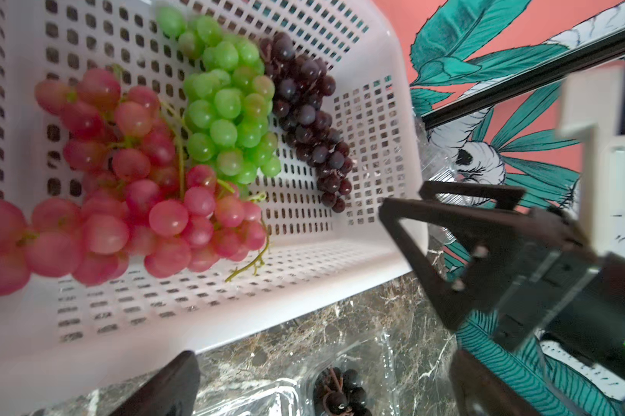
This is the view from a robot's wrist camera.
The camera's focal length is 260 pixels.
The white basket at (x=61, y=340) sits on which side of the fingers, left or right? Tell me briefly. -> Left for the white basket at (x=61, y=340).
